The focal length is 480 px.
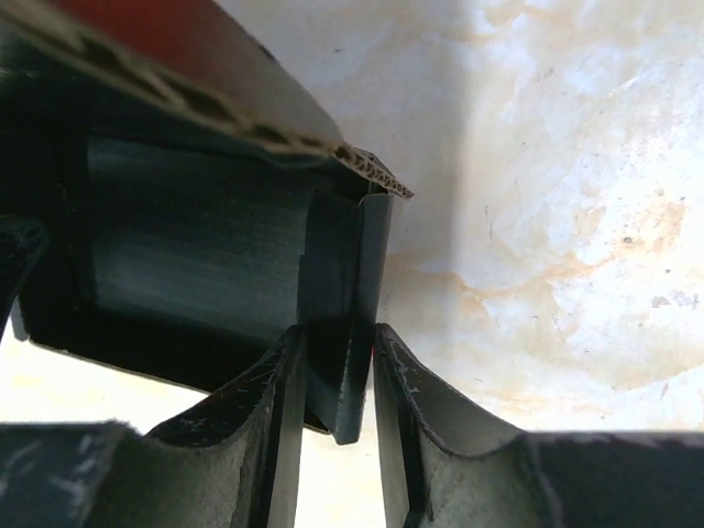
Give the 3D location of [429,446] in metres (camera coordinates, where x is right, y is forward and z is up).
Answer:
(0.010, 0.060, -0.023)

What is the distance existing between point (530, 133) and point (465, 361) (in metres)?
0.07

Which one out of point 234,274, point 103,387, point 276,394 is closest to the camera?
point 276,394

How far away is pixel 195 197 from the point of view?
16.0 cm

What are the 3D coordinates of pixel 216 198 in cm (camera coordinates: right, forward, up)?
(-4.5, 15.8, 2.2)

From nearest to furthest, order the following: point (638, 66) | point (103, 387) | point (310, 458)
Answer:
point (638, 66) → point (310, 458) → point (103, 387)

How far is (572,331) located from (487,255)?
0.04m

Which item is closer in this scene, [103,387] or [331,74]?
[331,74]

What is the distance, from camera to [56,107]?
13.7 centimetres

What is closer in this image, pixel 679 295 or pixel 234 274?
pixel 679 295

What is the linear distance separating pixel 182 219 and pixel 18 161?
0.06 m

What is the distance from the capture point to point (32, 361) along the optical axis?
0.712 feet

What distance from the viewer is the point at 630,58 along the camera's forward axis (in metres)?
0.12

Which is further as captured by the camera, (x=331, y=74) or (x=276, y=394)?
(x=331, y=74)

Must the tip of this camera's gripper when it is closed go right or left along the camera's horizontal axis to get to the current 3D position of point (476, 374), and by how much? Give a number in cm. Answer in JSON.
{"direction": "right", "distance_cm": 4.5}

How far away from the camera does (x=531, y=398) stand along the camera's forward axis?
0.503ft

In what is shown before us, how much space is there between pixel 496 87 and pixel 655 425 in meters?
0.11

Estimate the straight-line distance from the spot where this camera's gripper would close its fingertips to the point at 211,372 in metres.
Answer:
0.05

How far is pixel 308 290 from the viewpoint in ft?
0.50

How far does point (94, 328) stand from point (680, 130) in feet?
0.66

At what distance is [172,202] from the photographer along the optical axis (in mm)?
163

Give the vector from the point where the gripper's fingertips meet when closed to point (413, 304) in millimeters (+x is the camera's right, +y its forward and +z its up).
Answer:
(23, 5, 8)

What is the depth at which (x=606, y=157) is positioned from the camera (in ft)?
0.41

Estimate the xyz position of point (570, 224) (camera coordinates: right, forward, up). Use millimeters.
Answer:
(61, 133, 11)

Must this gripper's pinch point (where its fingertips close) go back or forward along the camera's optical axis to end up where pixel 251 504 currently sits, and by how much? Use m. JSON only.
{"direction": "back", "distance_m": 0.086}

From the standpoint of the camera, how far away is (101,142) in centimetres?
16.5
